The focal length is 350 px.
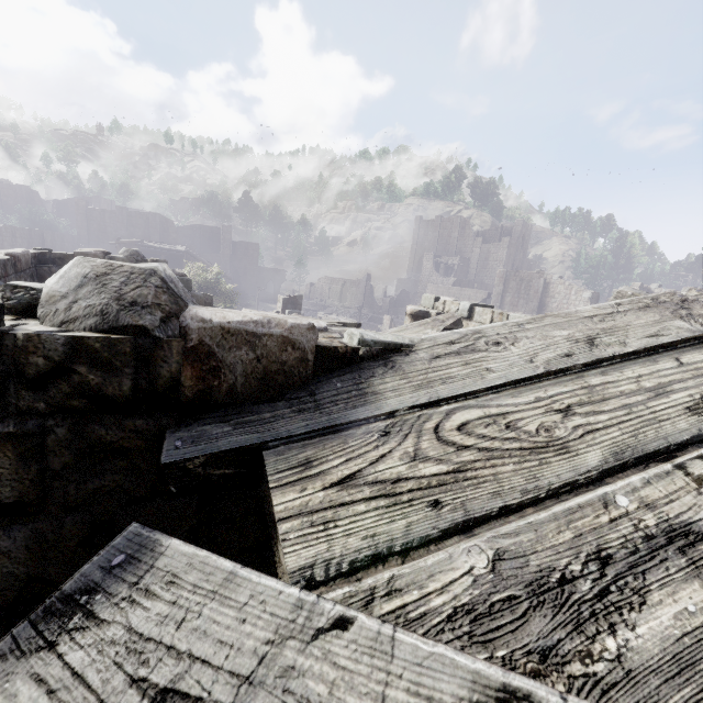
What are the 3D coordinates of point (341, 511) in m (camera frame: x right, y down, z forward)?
(-0.04, 0.54, 1.18)

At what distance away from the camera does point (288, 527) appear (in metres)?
1.12

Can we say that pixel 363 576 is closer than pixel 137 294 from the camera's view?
Yes

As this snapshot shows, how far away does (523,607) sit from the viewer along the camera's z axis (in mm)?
940

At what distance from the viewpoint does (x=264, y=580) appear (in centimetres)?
92

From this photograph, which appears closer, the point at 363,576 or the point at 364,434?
the point at 363,576

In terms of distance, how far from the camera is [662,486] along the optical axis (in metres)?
1.30

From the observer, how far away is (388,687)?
2.34ft

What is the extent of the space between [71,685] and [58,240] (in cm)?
5855

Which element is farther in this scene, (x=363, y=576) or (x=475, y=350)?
(x=475, y=350)

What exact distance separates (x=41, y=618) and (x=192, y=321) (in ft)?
3.29

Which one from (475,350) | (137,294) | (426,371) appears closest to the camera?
(137,294)

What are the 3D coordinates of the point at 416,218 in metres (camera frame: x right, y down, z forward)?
(13.84, -28.26, 74.44)

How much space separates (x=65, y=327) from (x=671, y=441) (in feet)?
8.42

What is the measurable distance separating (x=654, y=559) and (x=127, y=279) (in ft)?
6.93

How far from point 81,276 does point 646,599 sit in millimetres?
2257

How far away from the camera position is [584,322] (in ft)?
7.90

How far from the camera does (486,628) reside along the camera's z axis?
90cm

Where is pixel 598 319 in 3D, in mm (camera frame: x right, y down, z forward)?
(1721, -226, 2453)

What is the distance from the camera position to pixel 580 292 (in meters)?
34.2

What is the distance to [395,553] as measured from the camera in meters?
1.06

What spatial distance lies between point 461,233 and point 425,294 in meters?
65.4

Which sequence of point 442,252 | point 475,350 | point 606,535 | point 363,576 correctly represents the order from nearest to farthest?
point 363,576
point 606,535
point 475,350
point 442,252
